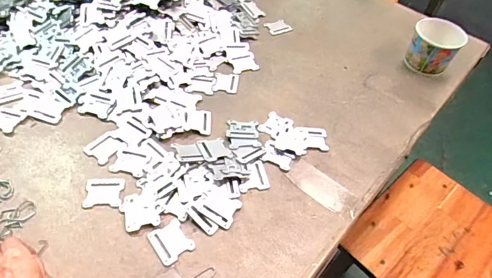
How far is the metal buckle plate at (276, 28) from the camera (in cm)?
78.0
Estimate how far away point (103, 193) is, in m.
0.497
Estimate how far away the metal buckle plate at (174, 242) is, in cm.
45.8
